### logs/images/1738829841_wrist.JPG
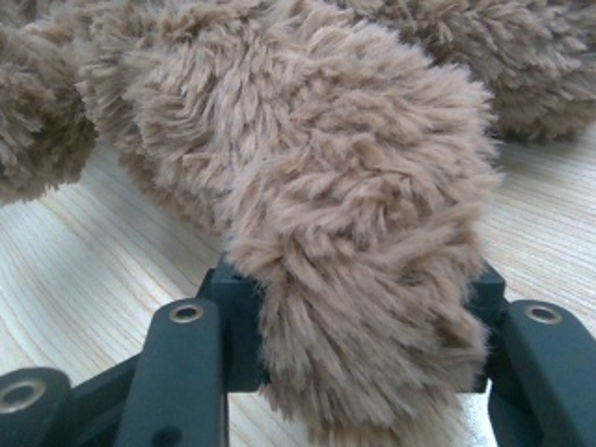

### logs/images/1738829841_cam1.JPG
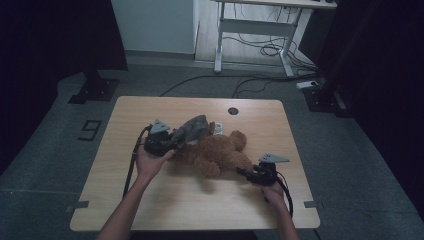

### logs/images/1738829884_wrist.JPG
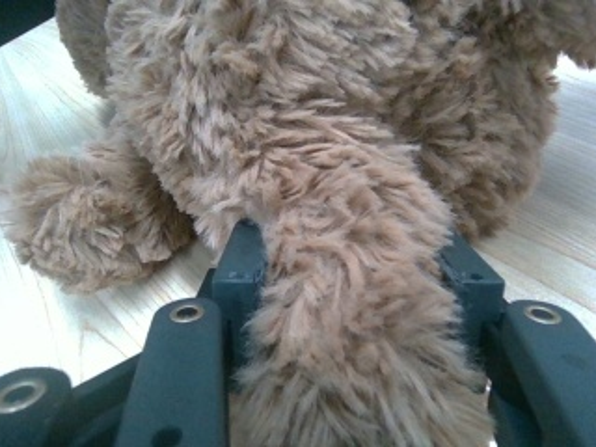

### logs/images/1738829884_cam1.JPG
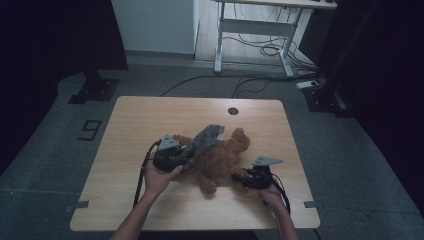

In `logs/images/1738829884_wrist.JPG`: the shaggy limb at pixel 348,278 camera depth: 7.0cm
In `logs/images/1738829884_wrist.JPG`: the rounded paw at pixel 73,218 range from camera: 12.5cm
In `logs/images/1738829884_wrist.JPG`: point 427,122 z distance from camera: 9.4cm
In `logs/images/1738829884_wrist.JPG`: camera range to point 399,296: 6.8cm
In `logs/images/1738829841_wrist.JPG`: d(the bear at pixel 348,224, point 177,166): 4.7cm
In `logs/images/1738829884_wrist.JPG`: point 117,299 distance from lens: 17.0cm
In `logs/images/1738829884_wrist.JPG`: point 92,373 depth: 14.9cm
